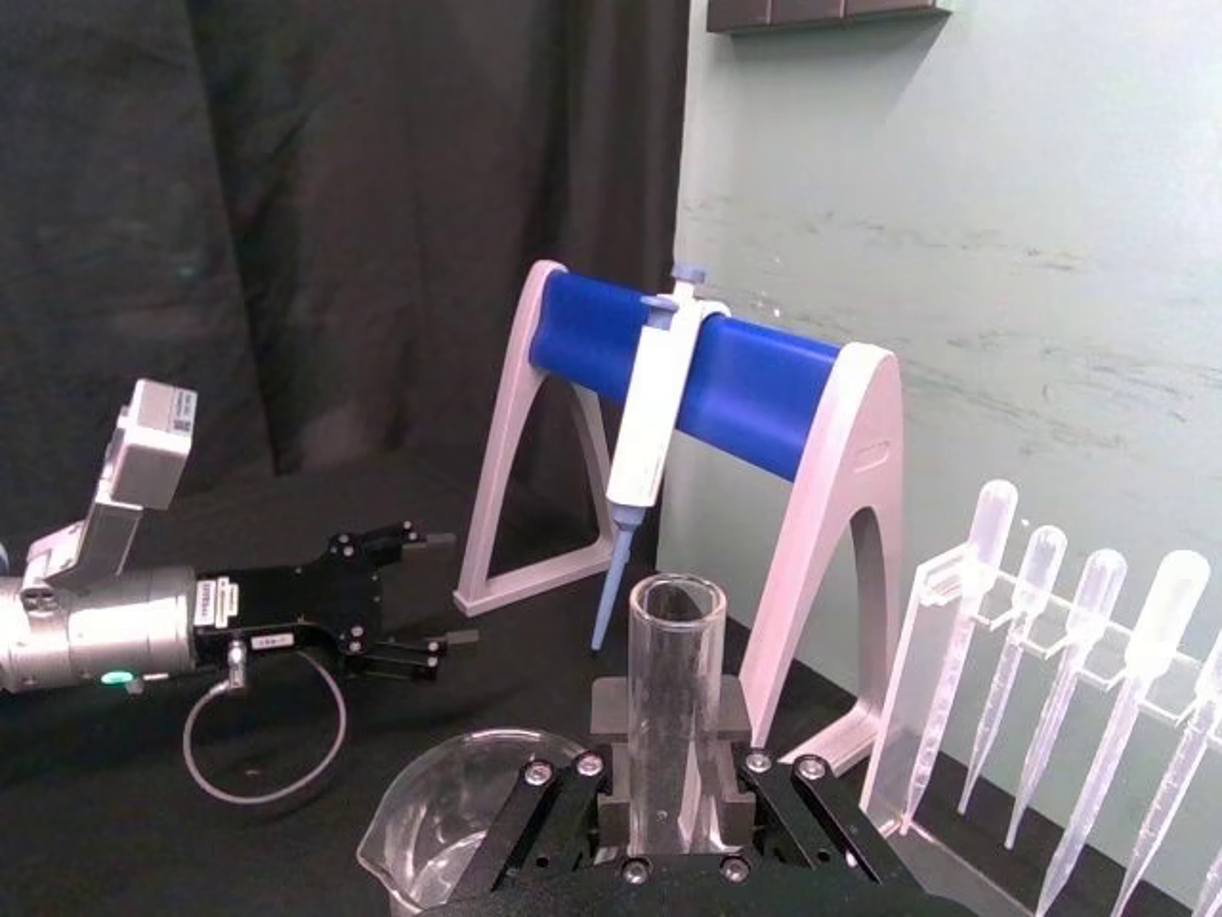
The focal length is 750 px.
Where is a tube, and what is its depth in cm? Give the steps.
Pixel: (669, 797)
Opposite edges: (629, 714), (719, 716)
Apparent size = √((719 − 629)² + (716 − 714)²) = 90 px
Actual size ≈ 1.7 cm
Depth = focal length × actual size ÷ apparent size = 750 × 1.7 ÷ 90 = 14.2 cm
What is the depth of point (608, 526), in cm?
68.9
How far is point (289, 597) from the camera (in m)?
0.424
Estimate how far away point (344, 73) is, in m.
0.725
